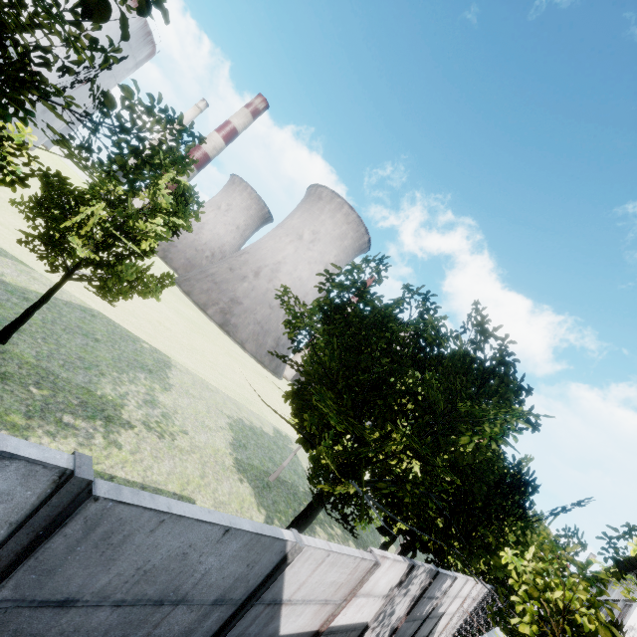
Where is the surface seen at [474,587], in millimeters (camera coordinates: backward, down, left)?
(-15555, 13149, -7607)

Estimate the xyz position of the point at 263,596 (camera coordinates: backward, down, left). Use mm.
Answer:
(-4098, 3579, 711)

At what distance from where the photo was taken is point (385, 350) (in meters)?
11.0

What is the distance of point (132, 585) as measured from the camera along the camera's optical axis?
2756 millimetres

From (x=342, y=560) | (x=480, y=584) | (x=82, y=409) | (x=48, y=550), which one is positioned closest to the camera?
(x=48, y=550)

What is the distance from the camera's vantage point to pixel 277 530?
3.84 meters

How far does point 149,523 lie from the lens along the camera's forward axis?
2568 millimetres

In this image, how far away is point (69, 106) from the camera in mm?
3748

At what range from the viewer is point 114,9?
58594 millimetres

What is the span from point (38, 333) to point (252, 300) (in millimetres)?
61526

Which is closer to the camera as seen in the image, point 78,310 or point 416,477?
point 416,477

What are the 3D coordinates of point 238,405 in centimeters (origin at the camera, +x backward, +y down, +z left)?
(-2517, 688, 633)

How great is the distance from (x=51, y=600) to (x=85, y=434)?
7.94 meters

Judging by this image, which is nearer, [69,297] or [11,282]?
[11,282]

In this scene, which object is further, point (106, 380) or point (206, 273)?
point (206, 273)

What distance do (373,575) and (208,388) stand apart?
59.7ft

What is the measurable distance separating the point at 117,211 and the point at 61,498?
8548 mm

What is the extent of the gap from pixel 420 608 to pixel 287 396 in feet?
27.1

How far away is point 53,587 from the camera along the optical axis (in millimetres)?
2324

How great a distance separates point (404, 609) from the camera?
367 inches

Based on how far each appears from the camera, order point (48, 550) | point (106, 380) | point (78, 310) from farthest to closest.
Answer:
point (78, 310)
point (106, 380)
point (48, 550)

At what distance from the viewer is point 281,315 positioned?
7612 centimetres

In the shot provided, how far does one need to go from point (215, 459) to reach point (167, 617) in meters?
11.6
